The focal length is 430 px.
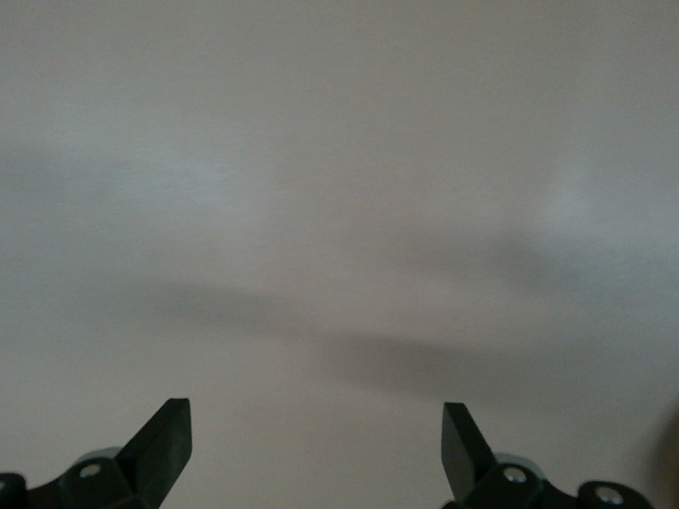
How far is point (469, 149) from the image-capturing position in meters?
0.272

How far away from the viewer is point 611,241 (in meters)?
0.283

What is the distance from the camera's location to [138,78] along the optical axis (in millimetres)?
275

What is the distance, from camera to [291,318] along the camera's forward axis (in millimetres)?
291

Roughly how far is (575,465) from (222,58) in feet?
1.200

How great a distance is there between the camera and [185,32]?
27.4 centimetres

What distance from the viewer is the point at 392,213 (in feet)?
0.936

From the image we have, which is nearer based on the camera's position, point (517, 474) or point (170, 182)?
point (517, 474)

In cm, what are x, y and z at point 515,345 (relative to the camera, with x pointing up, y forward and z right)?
(-6.2, 29.0, 12.1)

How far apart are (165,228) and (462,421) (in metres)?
0.232

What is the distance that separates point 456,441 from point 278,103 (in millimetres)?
225

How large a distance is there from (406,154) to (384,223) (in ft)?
0.152

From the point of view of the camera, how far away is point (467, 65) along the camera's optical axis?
268 mm

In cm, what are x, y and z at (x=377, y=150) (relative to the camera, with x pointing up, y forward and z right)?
(6.7, 27.4, 2.4)

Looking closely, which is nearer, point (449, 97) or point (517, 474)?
point (517, 474)

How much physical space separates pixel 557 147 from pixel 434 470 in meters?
0.234

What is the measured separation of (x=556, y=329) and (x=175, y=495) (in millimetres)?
290

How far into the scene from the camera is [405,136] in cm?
27.3

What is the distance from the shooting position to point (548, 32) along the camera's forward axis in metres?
0.263

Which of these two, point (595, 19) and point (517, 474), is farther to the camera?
point (595, 19)

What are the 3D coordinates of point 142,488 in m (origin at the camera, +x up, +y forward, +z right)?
(-0.064, 0.115, -0.054)

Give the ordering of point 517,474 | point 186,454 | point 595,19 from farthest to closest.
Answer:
point 595,19 > point 186,454 > point 517,474

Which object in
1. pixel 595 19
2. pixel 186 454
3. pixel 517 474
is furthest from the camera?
pixel 595 19
